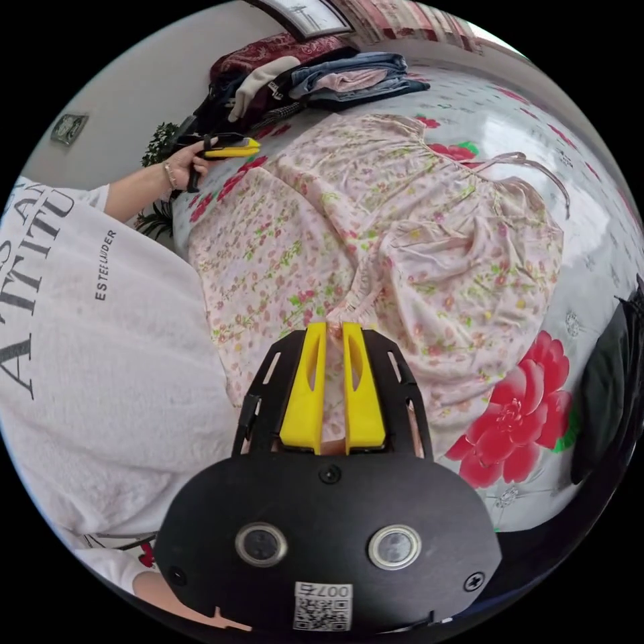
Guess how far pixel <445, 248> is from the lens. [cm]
Estimated at 17.6 cm.

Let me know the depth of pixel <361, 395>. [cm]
7.4 cm.

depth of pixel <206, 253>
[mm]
I'd say 342 mm.

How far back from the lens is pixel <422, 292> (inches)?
Roughly 6.9 in from the viewpoint.

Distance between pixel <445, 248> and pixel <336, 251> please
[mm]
~130 mm

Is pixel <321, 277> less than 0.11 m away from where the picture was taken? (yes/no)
no

